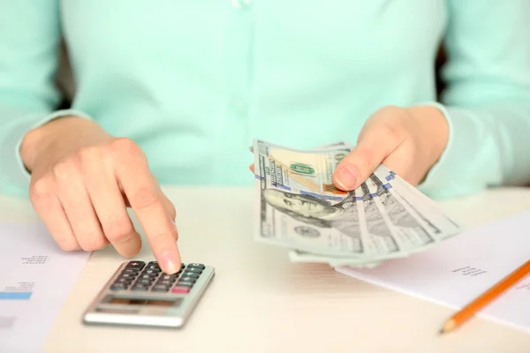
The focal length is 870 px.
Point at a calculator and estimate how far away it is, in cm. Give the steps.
Pixel: (149, 296)
Edges: (84, 312), (211, 280)
Size in the image = sqrt((211 - 84)^2 + (312 - 280)^2) = 131 px
Actual size: about 8.8 cm
Depth = focal length * actual size / size in the image = 870 * 8.8 / 131 = 58.4 cm
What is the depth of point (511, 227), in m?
0.715
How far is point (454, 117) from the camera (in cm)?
82.9
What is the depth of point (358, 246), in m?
0.589
